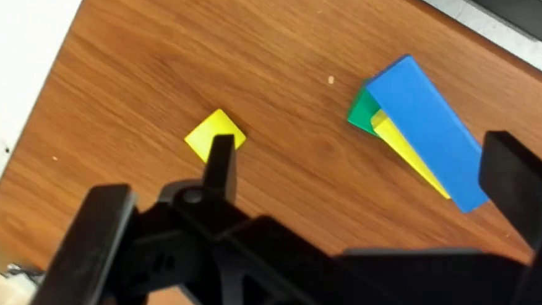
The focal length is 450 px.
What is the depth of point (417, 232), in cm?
35.3
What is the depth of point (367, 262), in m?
0.091
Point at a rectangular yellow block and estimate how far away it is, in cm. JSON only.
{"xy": [387, 130], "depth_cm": 28.4}
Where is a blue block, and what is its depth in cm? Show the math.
Position in the image: (409, 98)
Opposite edges: (415, 150), (457, 118)
Apparent span = sqrt((457 - 415)^2 + (150 - 118)^2) = 53 px
Real span: about 3.0 cm
Distance = focal length * real span / apparent span = 450 * 3.0 / 53 = 25.5 cm
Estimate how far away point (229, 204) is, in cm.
11.2
